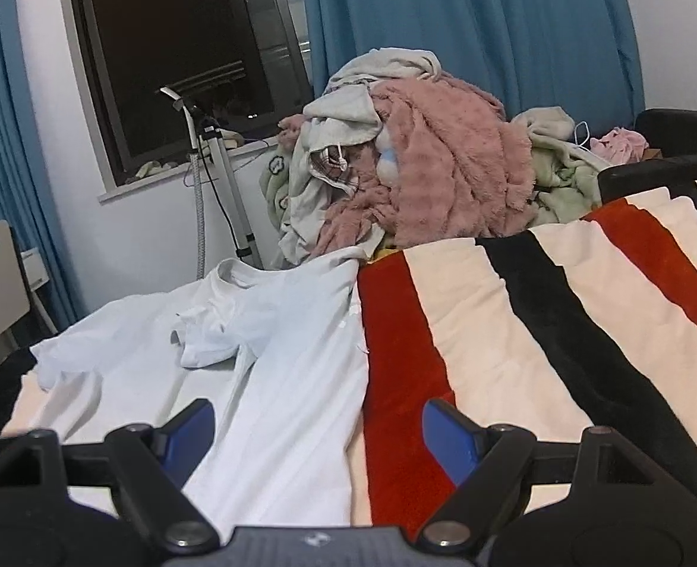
### What's the depth to the spot at column 458, row 8? Roughly is fine. Don't use digits.
one hundred forty-two centimetres

### Give me the direct distance from the spot at column 309, row 383 to the blanket at column 579, row 319. Roughly is fine. Don't use digits. If it isn't there, say N/A.
thirty centimetres

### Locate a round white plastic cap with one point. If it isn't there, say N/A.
N/A

### Need depth of the stand from the camera. Roughly is fine. Don't use digits. If it isn't there, say N/A.
one hundred thirty-five centimetres

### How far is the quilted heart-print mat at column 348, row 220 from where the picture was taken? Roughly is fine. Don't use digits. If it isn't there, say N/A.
N/A

### How far does the spot at column 344, row 474 lie from the point of view of this shot? Roughly is fine. Don't use digits.
thirty centimetres

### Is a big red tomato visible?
no

